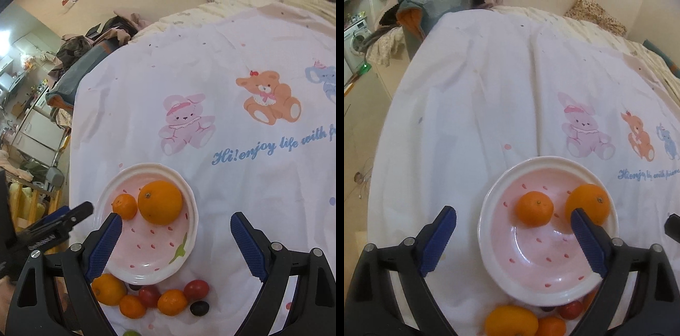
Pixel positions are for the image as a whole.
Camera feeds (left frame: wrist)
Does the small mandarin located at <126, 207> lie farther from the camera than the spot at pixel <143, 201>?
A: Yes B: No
A
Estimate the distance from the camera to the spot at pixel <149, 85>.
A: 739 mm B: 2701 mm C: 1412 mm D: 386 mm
D
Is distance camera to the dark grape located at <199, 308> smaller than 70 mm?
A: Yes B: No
B
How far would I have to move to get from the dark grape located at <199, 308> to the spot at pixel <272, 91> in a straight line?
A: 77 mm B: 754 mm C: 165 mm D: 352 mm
D
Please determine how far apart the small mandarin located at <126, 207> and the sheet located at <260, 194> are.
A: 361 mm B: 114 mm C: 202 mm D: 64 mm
C
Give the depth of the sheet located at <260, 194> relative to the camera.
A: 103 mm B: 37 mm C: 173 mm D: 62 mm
C
